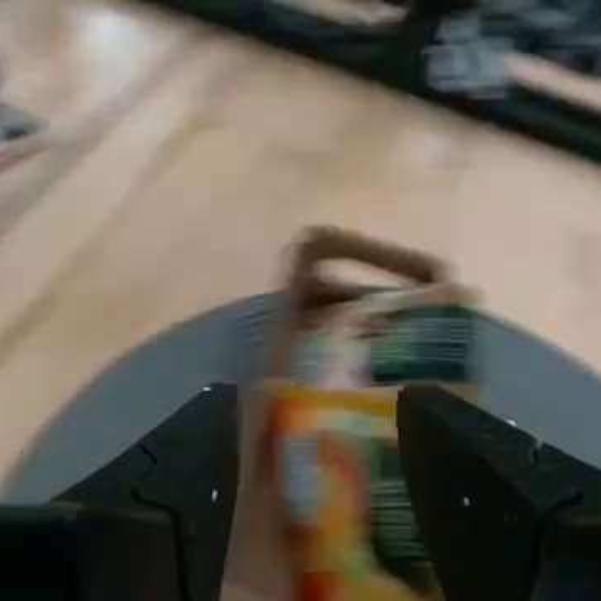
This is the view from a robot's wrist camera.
Prompt: How far off is the orange-yellow sachet at column 334, row 459 from the fingertips in each gripper direction in metres?
Response: right: 0.014 / down: 0.067 / forward: 0.068

